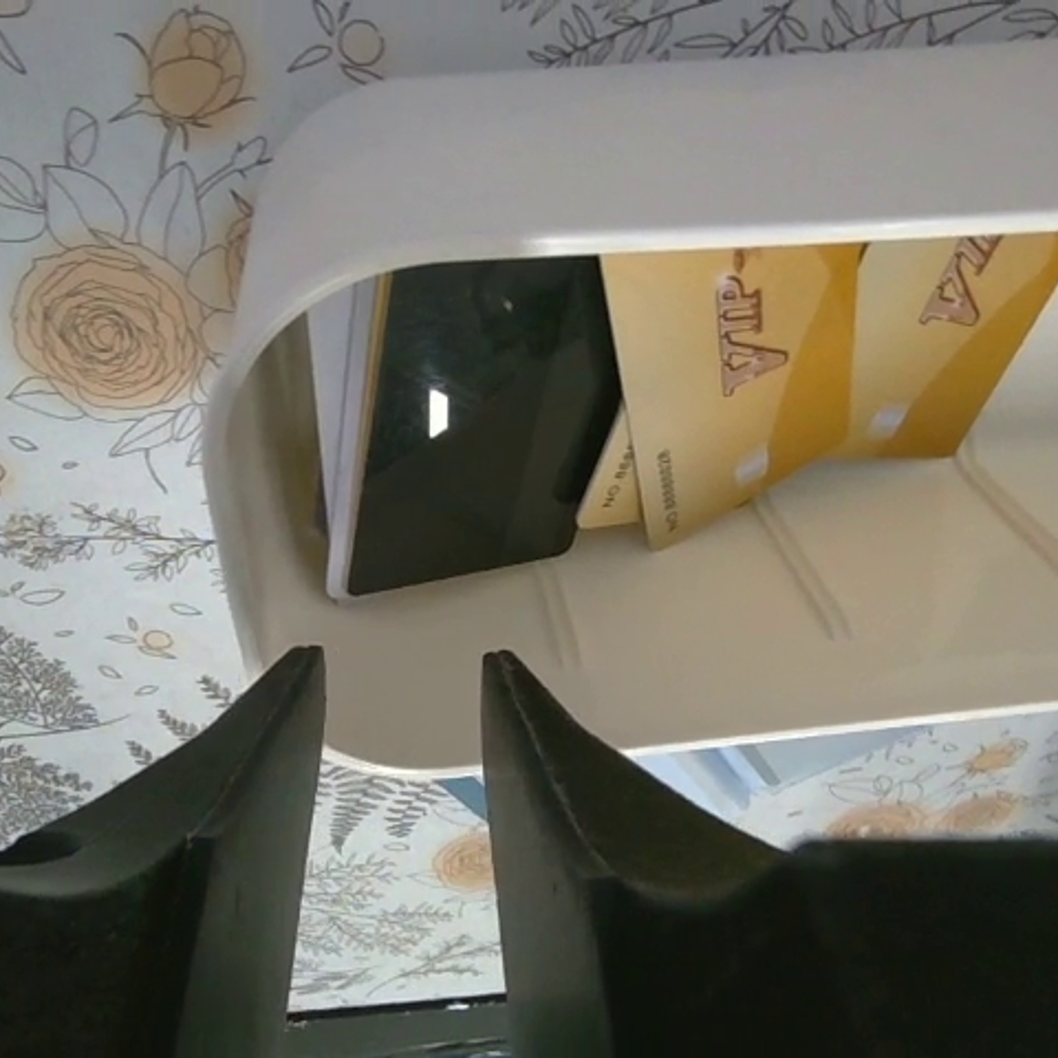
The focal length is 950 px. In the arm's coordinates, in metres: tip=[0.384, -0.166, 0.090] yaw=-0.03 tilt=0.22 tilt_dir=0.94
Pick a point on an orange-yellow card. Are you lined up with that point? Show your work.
Orange-yellow card: pixel (732, 318)
Going straight down, the gripper lands at: (380, 519)
Error right in the image ~ 0.068 m
Error up in the image ~ 0.029 m
Image right, in the arm's axes = (cos(yaw), sin(yaw)) = (cos(-0.03), sin(-0.03)) = (1.000, -0.030)
Image up, in the arm's axes = (-sin(yaw), cos(yaw)) = (0.030, 1.000)
Move = error right * image right + error up * image up = 0.068 * (1.000, -0.030) + 0.029 * (0.030, 1.000) = (0.069, 0.027) m
New position = tip + move = (0.384, -0.166) + (0.069, 0.027) = (0.453, -0.139) m
Length of the move = sqrt(0.069**2 + 0.027**2) = 0.074 m
Lined up (within 0.02 m)? 0.074 >= 0.02, so no
